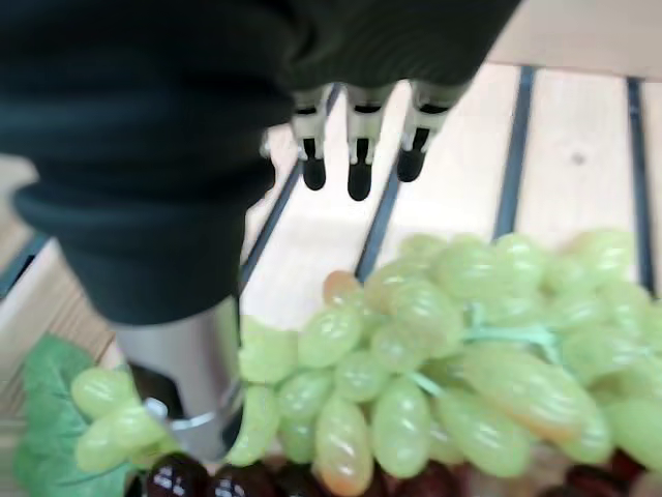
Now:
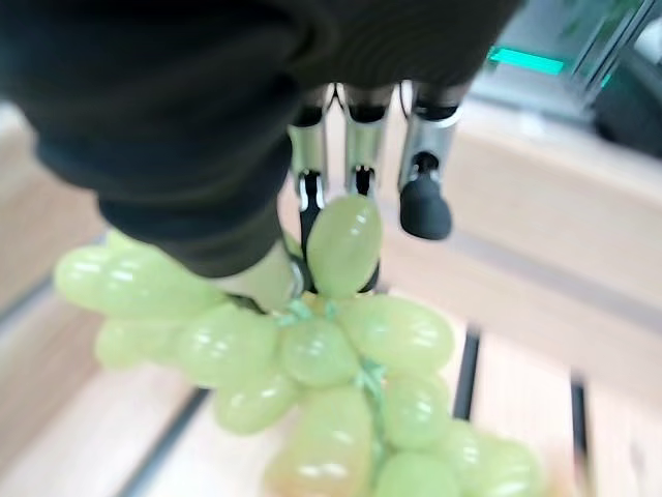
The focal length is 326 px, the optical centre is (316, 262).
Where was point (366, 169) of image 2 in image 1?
moved
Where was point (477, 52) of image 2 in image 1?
on the gripper
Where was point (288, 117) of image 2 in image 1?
on the gripper
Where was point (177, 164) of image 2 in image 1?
on the gripper
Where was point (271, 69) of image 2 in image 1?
on the gripper
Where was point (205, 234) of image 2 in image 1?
on the gripper
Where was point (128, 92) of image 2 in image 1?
on the gripper
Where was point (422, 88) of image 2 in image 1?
on the gripper
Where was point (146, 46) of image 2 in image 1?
on the gripper
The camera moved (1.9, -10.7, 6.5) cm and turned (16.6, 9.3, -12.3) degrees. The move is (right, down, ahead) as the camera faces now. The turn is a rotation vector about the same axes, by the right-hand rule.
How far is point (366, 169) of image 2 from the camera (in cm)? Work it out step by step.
In image 1: it moved, so can't triangulate
Depth ≈ 14.3 cm
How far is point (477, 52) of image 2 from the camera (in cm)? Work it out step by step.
In image 1: it moves with the camera, so can't triangulate
Depth ≈ 6.8 cm
